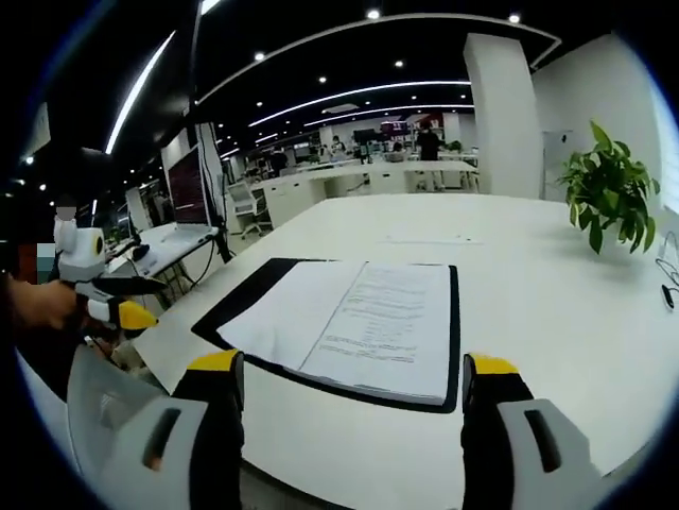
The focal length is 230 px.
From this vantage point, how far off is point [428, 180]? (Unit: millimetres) 4396
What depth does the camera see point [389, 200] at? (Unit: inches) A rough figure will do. 40
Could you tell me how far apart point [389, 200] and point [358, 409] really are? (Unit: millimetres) 945
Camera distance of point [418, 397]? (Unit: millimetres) 204
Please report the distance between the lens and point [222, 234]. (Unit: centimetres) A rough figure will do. 69
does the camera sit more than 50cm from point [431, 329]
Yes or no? no
